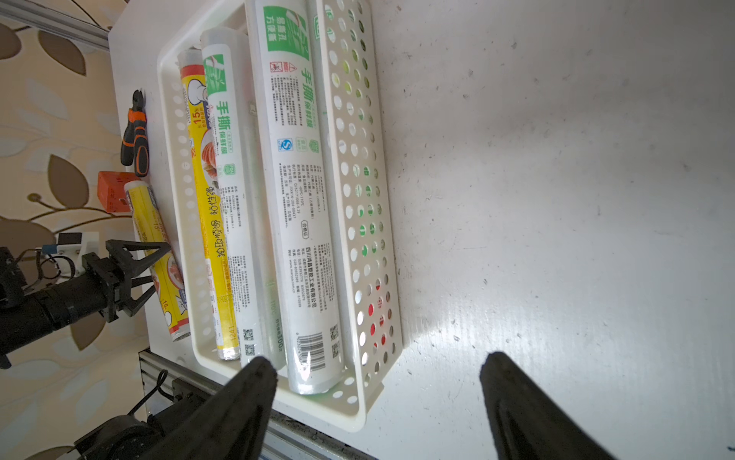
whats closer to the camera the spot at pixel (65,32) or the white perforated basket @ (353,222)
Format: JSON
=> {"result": "white perforated basket @ (353,222)"}
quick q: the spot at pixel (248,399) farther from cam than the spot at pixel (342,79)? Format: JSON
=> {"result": false}
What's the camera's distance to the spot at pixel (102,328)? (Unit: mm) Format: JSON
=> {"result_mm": 640}
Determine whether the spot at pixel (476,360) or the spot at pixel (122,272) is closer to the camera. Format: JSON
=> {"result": "spot at pixel (476,360)"}
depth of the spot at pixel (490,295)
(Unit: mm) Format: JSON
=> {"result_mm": 206}
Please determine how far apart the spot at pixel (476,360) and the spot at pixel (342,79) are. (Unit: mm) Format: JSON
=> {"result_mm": 235}
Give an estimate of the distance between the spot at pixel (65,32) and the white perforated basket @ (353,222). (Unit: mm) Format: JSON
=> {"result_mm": 837}
